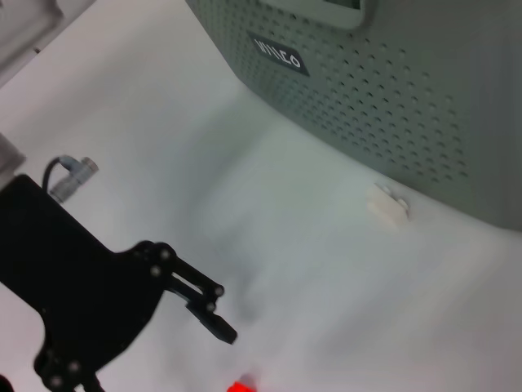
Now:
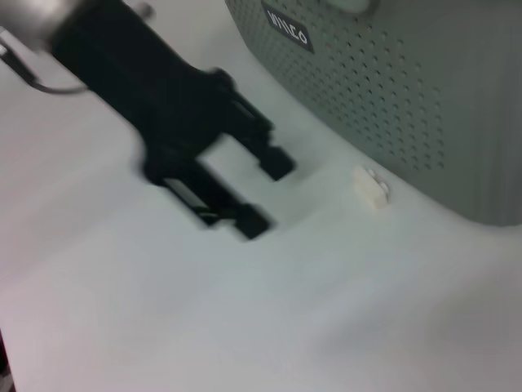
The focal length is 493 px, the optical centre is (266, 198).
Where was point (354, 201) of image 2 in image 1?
[372, 222]
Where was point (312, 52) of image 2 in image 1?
[307, 75]
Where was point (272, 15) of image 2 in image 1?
[260, 43]
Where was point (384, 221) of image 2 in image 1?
[408, 240]
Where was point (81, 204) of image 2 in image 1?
hidden
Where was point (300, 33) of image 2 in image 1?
[292, 57]
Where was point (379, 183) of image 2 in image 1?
[397, 200]
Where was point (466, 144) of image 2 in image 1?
[490, 151]
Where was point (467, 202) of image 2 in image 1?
[496, 209]
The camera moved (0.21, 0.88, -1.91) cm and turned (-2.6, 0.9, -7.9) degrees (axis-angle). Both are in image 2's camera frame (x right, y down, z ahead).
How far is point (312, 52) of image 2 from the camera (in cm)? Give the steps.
Match in image 1: (307, 75)
Lens distortion: small
Without the rotation = (307, 75) rotated by (2.6, -0.9, 7.9) degrees = (318, 58)
Disparity in x = 318 - 312 = 6 px, too small to triangulate
Estimated depth: about 32.2 cm
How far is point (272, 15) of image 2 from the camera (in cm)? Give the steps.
Match in image 1: (260, 43)
Lens distortion: small
Without the rotation = (260, 43) rotated by (2.6, -0.9, 7.9) degrees = (275, 18)
Disparity in x = 275 - 272 = 3 px, too small to triangulate
Estimated depth: about 34.3 cm
